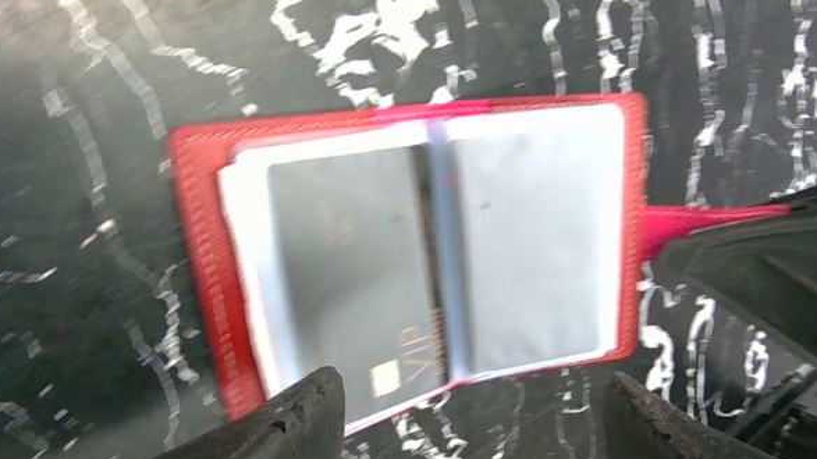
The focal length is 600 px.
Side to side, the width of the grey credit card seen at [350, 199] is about 4.9 cm.
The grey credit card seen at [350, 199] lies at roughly 18.0 cm from the camera.
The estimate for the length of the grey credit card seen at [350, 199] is 8.4 cm.
